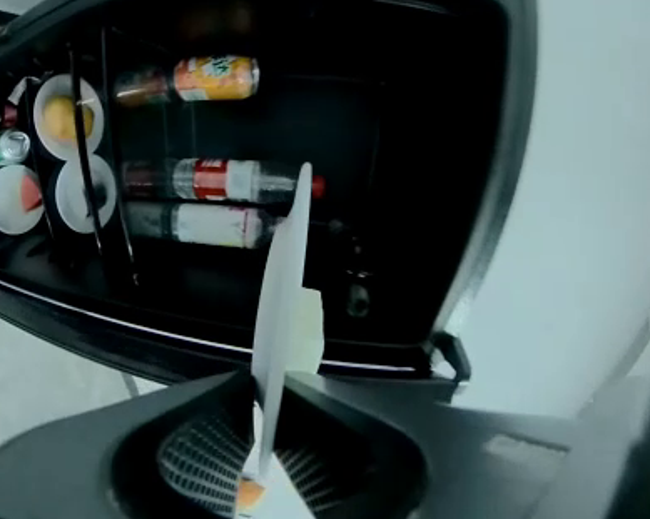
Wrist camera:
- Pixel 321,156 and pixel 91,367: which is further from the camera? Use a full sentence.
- For pixel 321,156 versus pixel 91,367, the deeper object is pixel 91,367.
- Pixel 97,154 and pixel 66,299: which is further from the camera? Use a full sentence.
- For pixel 97,154 versus pixel 66,299, the deeper object is pixel 97,154.
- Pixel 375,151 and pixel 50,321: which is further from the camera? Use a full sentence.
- For pixel 375,151 versus pixel 50,321, the deeper object is pixel 375,151.
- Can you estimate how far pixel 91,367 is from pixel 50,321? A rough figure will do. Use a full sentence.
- Pixel 91,367 lies at a distance from pixel 50,321 of about 38 inches.
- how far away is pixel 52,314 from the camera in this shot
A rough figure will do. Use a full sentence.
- From the viewpoint of this photo, pixel 52,314 is 8 inches away.
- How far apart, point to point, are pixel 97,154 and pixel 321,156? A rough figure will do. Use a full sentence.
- A straight line from pixel 97,154 to pixel 321,156 would be 17 inches long.
